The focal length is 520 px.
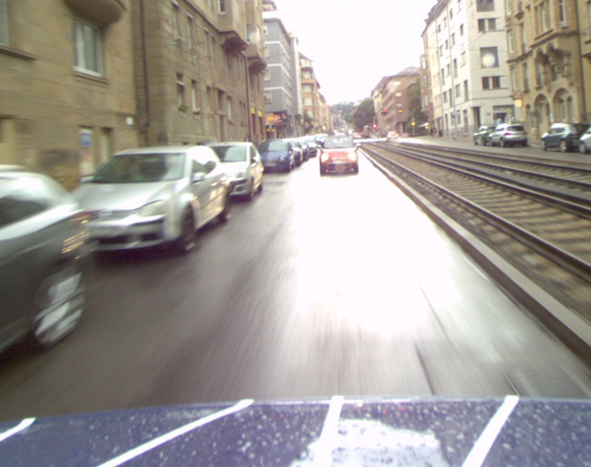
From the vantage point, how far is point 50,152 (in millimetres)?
12284

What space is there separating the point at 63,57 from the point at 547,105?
3705 centimetres

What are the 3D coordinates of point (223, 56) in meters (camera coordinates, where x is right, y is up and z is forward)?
(-4.20, 10.42, 29.58)

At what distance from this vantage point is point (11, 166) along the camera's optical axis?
1082 cm

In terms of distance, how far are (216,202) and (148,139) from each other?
12.6m

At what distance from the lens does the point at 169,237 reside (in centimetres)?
687

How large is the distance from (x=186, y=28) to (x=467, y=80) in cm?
4797

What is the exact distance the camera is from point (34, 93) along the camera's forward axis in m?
11.7

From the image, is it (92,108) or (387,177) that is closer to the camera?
(92,108)

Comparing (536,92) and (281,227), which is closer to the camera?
(281,227)

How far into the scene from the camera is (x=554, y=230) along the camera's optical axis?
8.16m

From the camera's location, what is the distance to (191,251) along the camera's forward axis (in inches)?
296

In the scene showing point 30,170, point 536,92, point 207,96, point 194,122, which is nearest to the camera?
point 30,170

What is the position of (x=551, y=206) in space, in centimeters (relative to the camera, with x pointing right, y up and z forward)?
(480, 50, 931)

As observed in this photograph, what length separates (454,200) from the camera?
36.0 feet

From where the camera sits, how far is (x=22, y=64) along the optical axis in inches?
431

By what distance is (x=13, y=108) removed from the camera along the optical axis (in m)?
10.7

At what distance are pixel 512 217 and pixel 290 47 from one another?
67097 mm

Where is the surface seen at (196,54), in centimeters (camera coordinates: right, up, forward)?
(-471, 863, 2425)

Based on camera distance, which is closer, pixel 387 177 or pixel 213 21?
pixel 387 177

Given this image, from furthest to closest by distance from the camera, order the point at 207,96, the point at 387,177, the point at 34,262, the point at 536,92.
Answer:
the point at 536,92, the point at 207,96, the point at 387,177, the point at 34,262

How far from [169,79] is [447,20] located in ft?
201

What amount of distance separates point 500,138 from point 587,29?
940 cm
